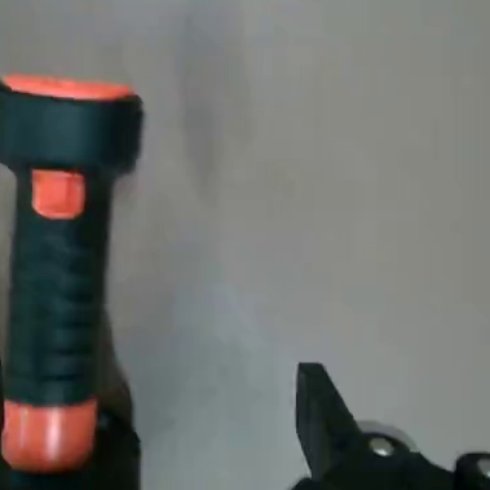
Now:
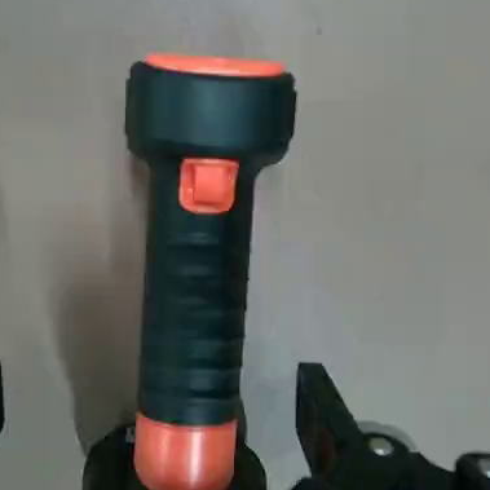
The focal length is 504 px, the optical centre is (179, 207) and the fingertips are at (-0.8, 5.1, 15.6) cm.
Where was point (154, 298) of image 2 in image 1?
[16, 290]
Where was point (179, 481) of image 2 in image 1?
[36, 457]
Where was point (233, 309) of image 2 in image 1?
[86, 303]
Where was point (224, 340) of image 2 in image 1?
[77, 330]
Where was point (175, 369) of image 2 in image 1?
[31, 354]
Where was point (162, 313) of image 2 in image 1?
[20, 304]
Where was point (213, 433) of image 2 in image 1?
[70, 413]
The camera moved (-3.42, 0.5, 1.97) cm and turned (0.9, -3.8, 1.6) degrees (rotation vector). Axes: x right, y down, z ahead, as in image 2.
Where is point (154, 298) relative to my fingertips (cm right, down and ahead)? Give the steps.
Same point in image 1: (16, 290)
Lens distortion: small
Corrected for the turn = (16, 290) rotated by (-0.9, 3.8, -1.6) degrees = (54, 301)
Shift in x = 54 - 154 = -100 px
Pixels from centre = 54 - 179 = -125 px
Depth = (focal length · move right - pixels from centre · move ahead) / shift = (504 · (-3.42) - (-125) · 1.97) / (-100) = (-1723.68 - (-246.25)) / (-100) = -1477.43 / (-100) = 14.8 cm
Right of the camera = (x - centre x) · depth / focal length = (154 - 179) · 14.8 / 504 = -0.7 cm
Down from the camera = (y - centre y) · depth / focal length = (298 - 207) · 14.8 / 504 = 2.7 cm
Offset = (right, down, depth) - fingertips = (-0.7, 2.7, 14.8) - (-0.8, 5.1, 15.6) = (0.1, -2.4, -0.8) cm
Would the fingertips close on that exact spot? no
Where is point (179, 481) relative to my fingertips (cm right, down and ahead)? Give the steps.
Same point in image 1: (36, 457)
Lens distortion: small
Corrected for the turn = (36, 457) rotated by (-0.9, 3.8, -1.6) degrees = (78, 466)
Shift in x = 78 - 179 = -101 px
Pixels from centre = 78 - 179 = -101 px
Depth = (focal length · move right - pixels from centre · move ahead) / shift = (504 · (-3.42) - (-101) · 1.97) / (-101) = (-1723.68 - (-198.97)) / (-101) = -1524.71 / (-101) = 15.1 cm
Right of the camera = (x - centre x) · depth / focal length = (179 - 179) · 15.1 / 504 = 0.0 cm
Down from the camera = (y - centre y) · depth / focal length = (481 - 207) · 15.1 / 504 = 8.2 cm
Offset = (right, down, depth) - fingertips = (0.0, 8.2, 15.1) - (-0.8, 5.1, 15.6) = (0.8, 3.1, -0.5) cm
Would the fingertips close on that exact spot? no
